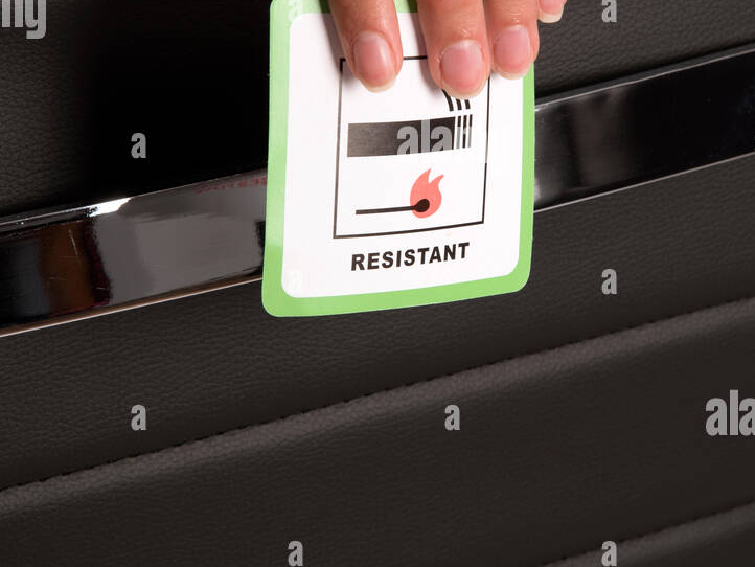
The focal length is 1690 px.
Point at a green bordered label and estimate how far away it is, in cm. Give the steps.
Position in the image: (388, 176)
Edges: (272, 4), (484, 295)
Apparent size = √((484 − 272)² + (295 − 4)²) = 360 px
Real size ≈ 10.2 cm
Distance from the camera = focal length × real size ÷ apparent size = 1690 × 10.2 ÷ 360 = 47.9 cm
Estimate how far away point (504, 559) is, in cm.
56.9
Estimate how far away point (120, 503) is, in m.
0.51
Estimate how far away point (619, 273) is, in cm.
56.2
